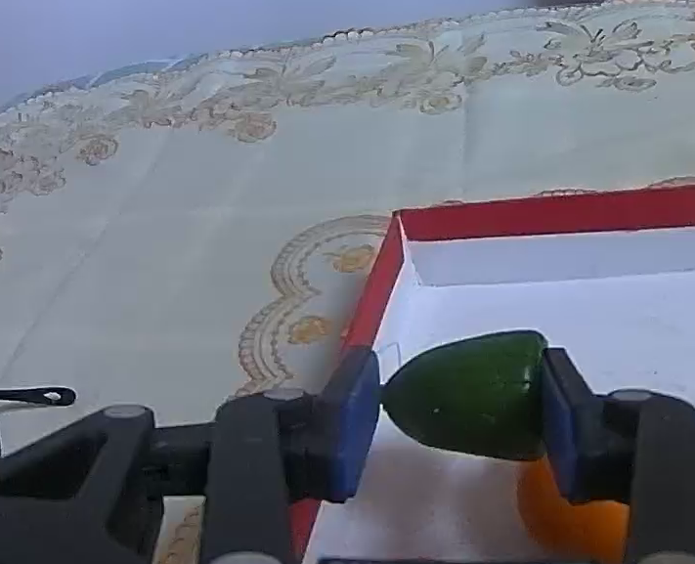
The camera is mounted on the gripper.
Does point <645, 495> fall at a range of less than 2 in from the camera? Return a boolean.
false
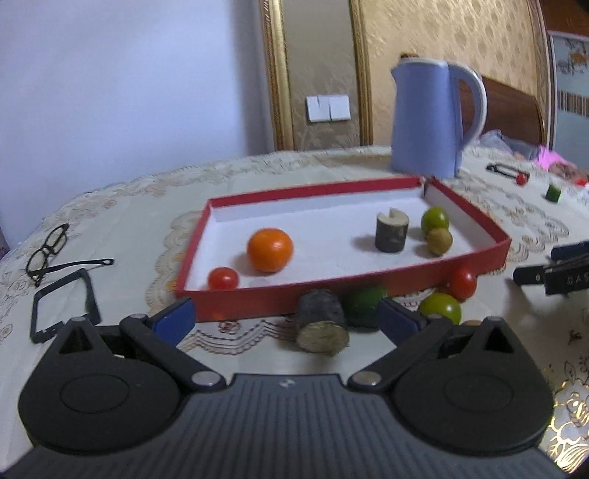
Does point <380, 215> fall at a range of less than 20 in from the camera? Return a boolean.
true
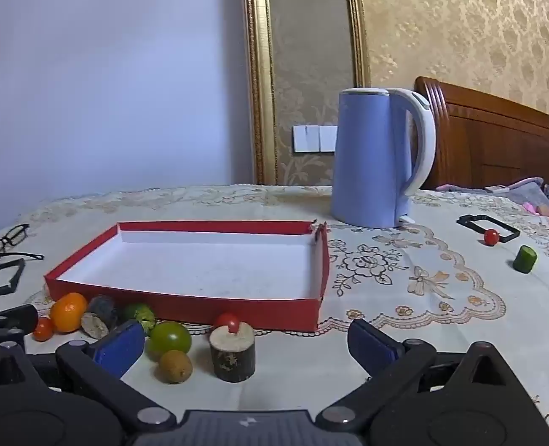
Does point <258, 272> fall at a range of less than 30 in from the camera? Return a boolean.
true
